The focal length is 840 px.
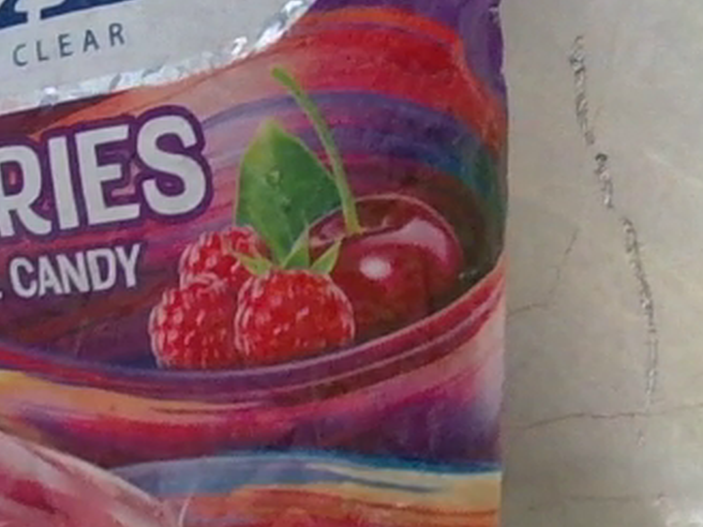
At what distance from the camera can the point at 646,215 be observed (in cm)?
10.9

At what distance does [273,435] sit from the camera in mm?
85

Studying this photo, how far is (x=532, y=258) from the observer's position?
0.380ft

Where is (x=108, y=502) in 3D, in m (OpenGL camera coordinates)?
(-0.028, -0.027, -0.092)

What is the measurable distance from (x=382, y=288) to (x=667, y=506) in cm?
6.2

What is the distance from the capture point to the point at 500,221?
0.084 m

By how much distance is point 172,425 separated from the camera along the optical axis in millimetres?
89

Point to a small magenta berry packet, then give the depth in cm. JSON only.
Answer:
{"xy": [168, 266], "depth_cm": 9.0}

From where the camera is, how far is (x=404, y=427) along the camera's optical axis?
3.22 inches

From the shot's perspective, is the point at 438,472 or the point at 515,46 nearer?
the point at 438,472

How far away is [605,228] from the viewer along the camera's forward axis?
0.365 feet

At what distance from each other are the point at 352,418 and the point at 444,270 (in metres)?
0.017

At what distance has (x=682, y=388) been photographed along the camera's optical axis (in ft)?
0.372

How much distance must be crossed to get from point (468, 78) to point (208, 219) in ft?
0.095

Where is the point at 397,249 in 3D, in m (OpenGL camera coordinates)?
(0.004, 0.001, -0.081)

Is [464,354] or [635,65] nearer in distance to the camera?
[464,354]

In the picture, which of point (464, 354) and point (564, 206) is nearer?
point (464, 354)
